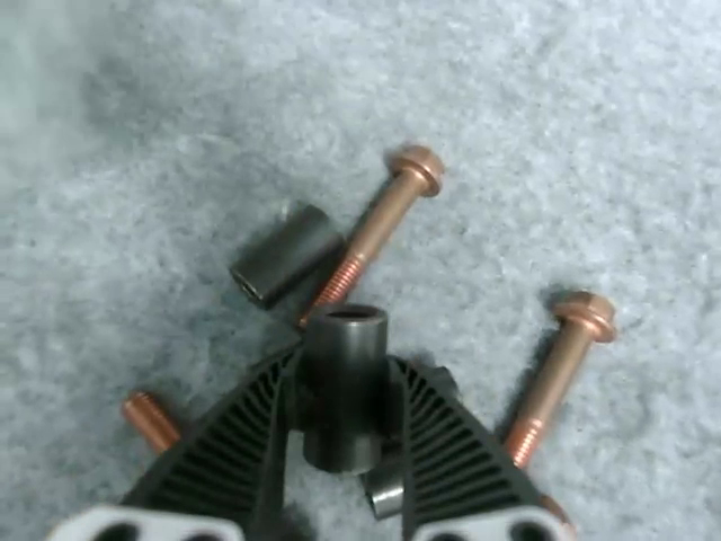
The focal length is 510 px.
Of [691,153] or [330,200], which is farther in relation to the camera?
[691,153]

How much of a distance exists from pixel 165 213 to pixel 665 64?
209 mm

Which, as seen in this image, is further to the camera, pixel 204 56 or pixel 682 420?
pixel 204 56

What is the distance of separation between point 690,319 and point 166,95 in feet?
0.65

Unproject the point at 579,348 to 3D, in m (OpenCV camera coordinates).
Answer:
(0.063, 0.024, 0.156)

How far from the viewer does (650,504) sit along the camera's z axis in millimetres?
149

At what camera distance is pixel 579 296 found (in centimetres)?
16.0

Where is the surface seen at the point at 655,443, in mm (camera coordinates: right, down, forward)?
(86, 53, 156)

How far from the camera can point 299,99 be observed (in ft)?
0.61

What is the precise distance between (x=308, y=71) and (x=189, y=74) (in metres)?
0.04

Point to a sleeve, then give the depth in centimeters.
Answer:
(346, 331), 11.0 centimeters

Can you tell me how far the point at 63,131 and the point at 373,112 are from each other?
107mm

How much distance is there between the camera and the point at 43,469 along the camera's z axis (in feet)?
0.45

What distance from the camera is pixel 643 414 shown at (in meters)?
0.16

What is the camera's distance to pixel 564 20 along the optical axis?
8.61 inches

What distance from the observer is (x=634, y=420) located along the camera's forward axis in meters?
0.16

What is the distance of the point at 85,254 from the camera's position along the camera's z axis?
0.518ft
